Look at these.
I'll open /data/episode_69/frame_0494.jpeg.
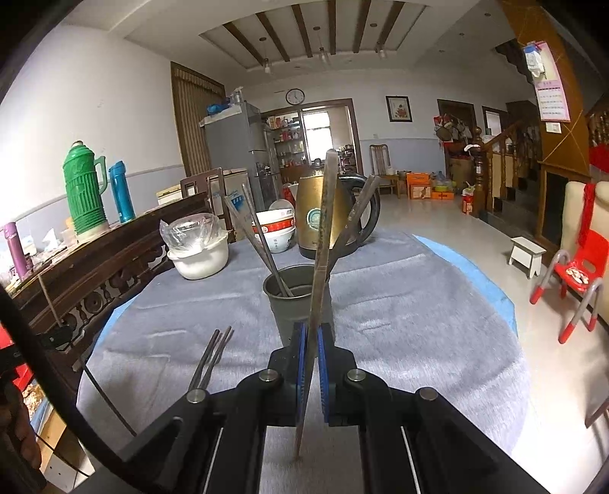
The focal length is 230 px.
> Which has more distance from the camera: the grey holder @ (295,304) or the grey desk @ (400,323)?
The grey desk.
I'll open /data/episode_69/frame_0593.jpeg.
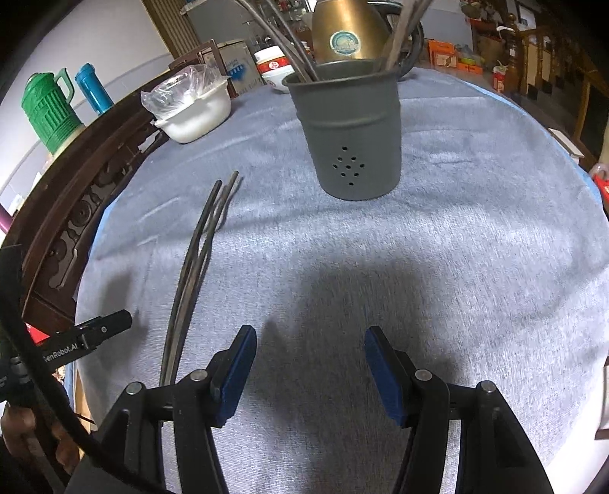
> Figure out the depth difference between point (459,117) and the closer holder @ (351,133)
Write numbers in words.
Four inches.
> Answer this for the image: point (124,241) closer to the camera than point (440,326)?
No.
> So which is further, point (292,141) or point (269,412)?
Point (292,141).
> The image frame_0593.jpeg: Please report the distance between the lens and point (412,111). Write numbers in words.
Ten inches.
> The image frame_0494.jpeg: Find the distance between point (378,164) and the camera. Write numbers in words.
One hundred sixty inches.
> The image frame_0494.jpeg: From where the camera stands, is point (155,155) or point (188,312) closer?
Point (188,312).
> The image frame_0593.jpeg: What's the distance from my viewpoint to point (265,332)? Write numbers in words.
Six inches.
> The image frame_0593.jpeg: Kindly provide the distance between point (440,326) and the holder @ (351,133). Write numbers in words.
Five inches.
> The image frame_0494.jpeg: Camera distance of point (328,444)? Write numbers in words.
Seven inches.
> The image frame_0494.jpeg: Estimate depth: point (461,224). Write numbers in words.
Ninety-two inches.
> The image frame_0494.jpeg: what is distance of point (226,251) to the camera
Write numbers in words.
Twenty-four inches.
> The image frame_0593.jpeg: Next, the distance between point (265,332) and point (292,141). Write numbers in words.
Nine inches.
